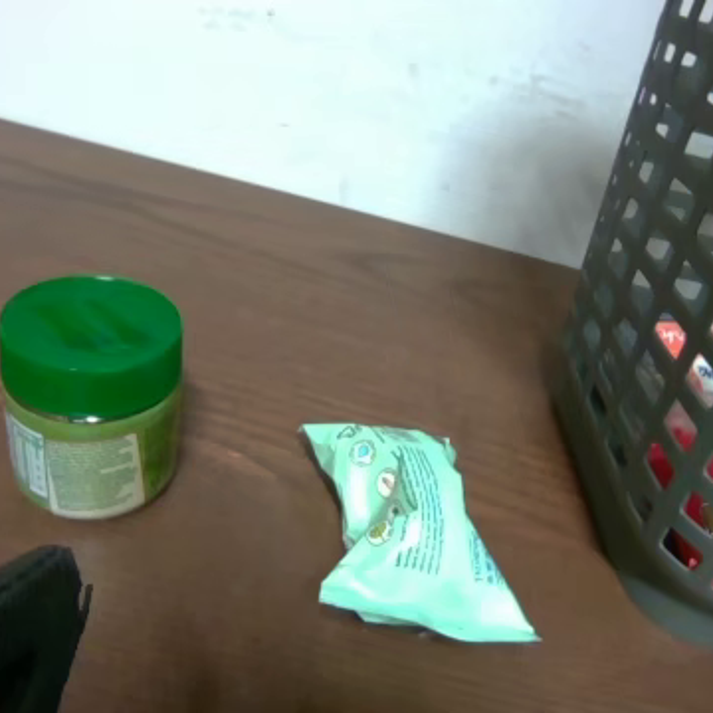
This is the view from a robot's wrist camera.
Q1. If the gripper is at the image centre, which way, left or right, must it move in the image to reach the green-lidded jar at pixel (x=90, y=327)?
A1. left

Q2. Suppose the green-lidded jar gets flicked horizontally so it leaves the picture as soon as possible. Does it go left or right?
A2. left

